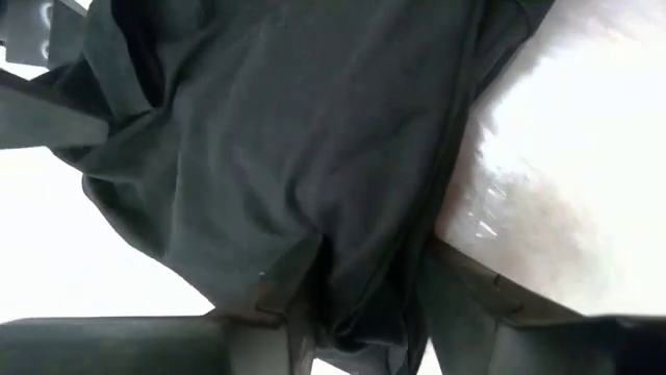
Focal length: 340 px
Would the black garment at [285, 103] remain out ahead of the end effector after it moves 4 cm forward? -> Nope.
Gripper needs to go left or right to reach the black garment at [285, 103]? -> Left.
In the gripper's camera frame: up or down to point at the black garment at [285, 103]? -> Up.
